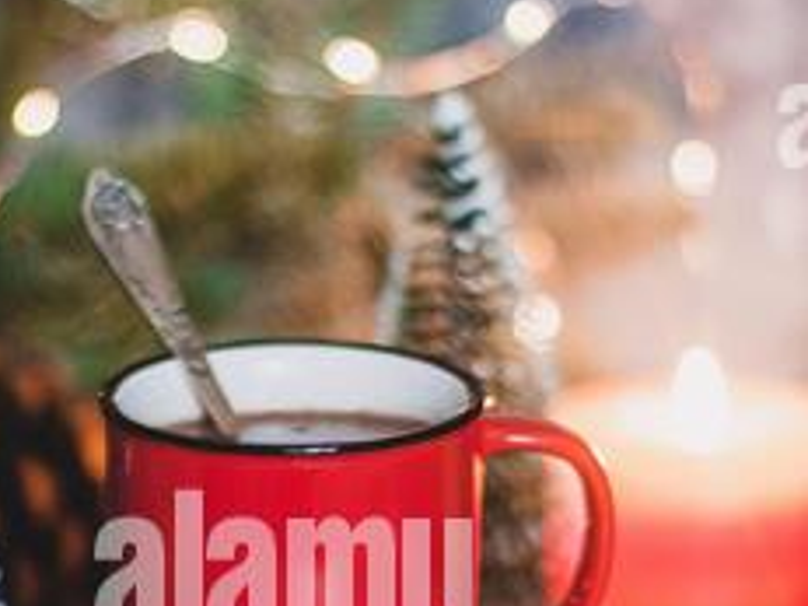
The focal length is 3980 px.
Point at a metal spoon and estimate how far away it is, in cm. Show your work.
Location: (152, 285)
Edges: (96, 169), (232, 436)
Apparent size = √((232 − 96)² + (436 − 169)²) = 300 px
True size ≈ 6.7 cm
Distance = focal length × true size / apparent size = 3980 × 6.7 / 300 = 88.9 cm
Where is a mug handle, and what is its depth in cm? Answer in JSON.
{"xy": [589, 558], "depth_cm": 92.7}
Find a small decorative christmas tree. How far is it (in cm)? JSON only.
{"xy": [484, 345], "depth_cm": 101.6}
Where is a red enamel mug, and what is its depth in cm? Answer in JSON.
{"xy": [313, 572], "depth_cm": 87.2}
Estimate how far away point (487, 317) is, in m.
1.015
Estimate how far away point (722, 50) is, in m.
1.231
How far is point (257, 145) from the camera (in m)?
1.143
